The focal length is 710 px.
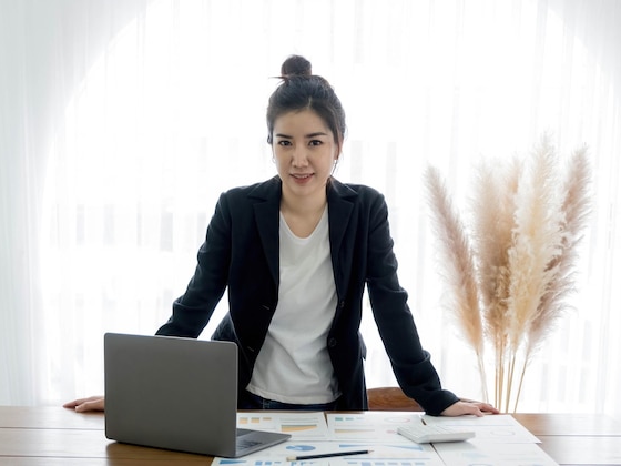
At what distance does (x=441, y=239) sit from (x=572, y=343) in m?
1.20

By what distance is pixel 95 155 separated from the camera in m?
3.30

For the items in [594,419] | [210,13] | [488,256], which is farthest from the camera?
[210,13]

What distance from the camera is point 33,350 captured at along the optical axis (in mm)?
3332

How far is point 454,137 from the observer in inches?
129

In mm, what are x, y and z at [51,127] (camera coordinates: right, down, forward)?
(-1188, -486, 3266)

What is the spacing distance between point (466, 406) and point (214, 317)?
1.79 metres

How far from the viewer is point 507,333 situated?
103 inches

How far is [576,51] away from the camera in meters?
3.29

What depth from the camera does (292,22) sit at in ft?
10.6

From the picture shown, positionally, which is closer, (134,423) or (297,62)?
(134,423)

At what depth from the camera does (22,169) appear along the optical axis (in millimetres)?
3257

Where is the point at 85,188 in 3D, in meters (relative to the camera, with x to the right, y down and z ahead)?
(-1.04, -0.21, 3.30)

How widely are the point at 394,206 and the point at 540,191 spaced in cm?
92

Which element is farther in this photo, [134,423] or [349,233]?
[349,233]

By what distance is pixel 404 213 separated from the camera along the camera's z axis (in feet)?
10.9

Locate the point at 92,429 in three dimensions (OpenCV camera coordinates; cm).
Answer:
(-50, 45, 164)

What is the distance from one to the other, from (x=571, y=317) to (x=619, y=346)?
26cm

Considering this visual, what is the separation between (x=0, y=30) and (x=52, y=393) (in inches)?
66.5

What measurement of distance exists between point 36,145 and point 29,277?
1.99 ft

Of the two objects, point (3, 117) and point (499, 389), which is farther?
point (3, 117)

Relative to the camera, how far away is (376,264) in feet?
6.42

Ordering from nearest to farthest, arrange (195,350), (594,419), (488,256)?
(195,350) < (594,419) < (488,256)
